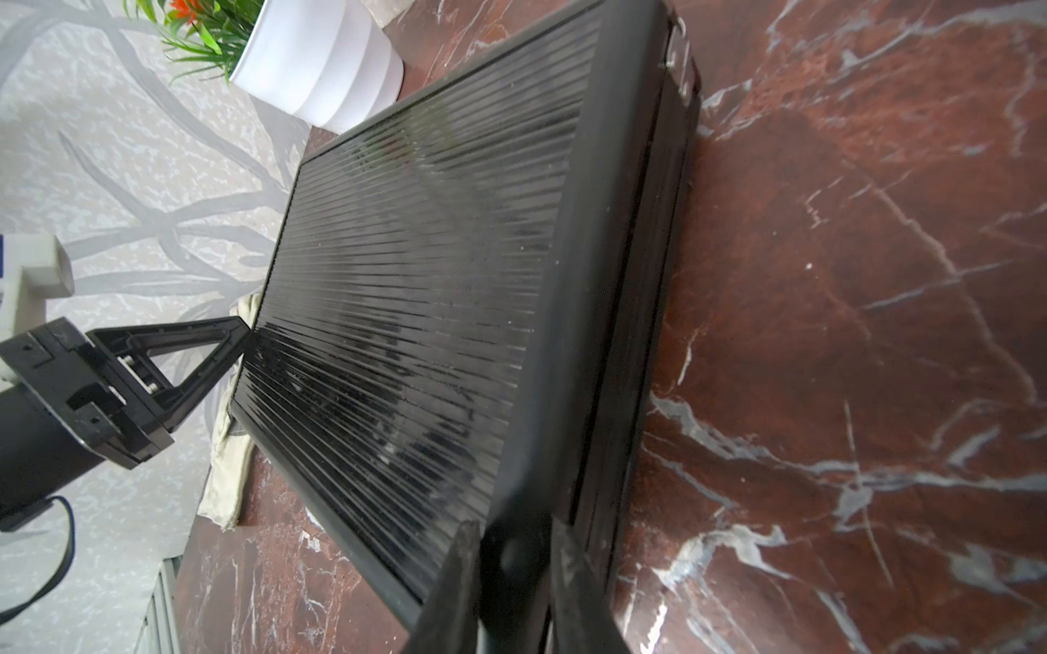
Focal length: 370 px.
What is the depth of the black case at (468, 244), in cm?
12.4
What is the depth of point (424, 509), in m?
0.115
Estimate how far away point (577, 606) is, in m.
0.061
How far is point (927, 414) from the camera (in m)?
0.098
